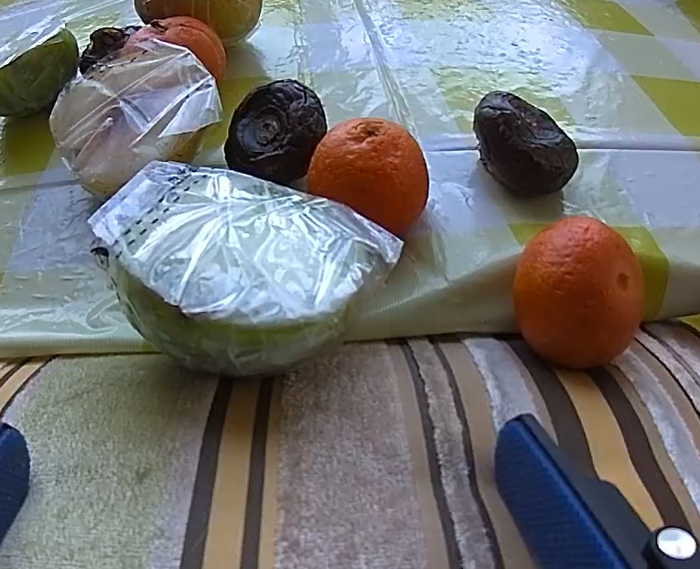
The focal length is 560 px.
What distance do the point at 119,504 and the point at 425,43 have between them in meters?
0.253

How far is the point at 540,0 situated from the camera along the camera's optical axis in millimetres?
321

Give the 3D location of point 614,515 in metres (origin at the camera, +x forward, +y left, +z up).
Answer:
(0.080, -0.044, -0.037)

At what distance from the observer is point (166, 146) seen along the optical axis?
0.171 metres

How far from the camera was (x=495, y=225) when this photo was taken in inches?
7.13

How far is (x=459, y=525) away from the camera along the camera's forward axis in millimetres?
99

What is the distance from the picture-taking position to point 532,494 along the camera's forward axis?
3.81 inches

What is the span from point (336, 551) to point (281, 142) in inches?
5.14

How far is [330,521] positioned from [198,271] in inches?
2.31

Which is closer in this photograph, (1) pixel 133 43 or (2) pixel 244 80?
(1) pixel 133 43

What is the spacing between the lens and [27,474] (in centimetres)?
9.9

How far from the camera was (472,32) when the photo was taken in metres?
0.280

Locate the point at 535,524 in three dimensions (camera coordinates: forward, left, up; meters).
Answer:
(0.093, -0.035, -0.044)

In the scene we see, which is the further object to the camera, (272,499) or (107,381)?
(107,381)

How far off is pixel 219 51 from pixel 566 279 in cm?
16.6

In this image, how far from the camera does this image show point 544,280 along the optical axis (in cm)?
14.3

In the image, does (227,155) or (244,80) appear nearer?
(227,155)
